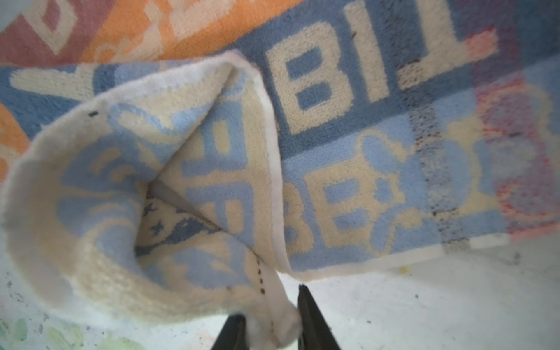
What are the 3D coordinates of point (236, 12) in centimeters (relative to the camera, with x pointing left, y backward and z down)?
(1.8, -9.3, -7.6)

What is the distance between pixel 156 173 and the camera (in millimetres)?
113

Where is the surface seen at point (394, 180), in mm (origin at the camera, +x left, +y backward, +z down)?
(-59, -97, -2)

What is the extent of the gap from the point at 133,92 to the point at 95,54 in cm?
5.6

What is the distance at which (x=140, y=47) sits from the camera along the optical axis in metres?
0.103

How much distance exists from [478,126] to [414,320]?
0.318ft

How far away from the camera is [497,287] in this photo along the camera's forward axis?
0.095 meters

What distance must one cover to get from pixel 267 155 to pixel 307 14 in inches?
2.44

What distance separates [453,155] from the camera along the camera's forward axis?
0.089 metres

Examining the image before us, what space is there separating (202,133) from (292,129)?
4.8cm

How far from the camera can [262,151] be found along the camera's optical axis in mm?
102

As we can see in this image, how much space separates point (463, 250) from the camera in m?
0.096

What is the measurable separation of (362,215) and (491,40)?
0.085 metres

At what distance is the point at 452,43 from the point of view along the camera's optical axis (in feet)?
0.269

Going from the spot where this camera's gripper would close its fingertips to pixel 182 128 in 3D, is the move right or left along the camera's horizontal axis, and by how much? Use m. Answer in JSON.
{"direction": "left", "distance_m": 0.043}

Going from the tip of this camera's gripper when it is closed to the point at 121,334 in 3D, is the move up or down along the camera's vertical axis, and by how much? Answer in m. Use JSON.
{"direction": "down", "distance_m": 0.070}

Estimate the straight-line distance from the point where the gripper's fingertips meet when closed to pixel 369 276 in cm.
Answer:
5.6

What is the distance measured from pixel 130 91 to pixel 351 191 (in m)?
0.111

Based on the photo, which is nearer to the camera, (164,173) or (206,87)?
(206,87)

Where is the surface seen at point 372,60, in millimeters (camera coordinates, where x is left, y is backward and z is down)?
(-44, -88, -52)

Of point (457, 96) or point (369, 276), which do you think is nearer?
point (457, 96)

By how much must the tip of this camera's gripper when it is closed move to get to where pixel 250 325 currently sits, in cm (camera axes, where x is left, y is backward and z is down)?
(0.8, 2.1, -0.1)

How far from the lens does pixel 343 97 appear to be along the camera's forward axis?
0.093m

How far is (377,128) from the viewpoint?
93 millimetres
